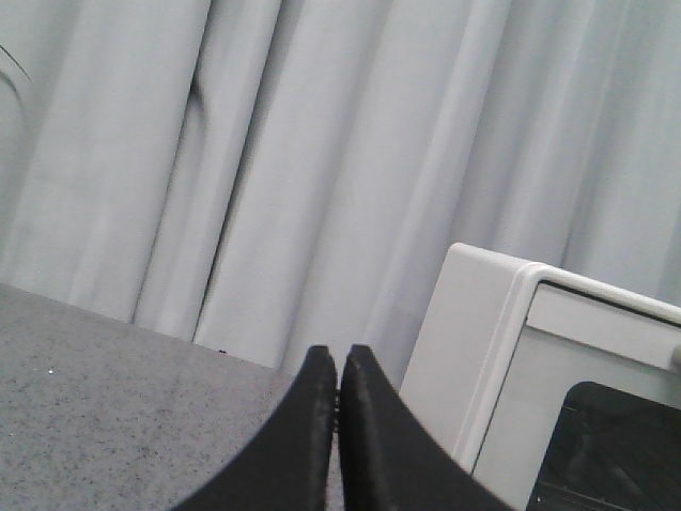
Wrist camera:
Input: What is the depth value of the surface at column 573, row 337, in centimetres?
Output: Approximately 27 centimetres.
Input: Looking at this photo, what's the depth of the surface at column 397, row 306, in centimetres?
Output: Approximately 61 centimetres.
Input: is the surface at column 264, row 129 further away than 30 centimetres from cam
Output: Yes.
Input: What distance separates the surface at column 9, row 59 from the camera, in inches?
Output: Approximately 24 inches.
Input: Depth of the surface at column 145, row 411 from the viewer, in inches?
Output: Approximately 17 inches.
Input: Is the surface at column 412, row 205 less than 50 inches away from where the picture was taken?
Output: Yes.
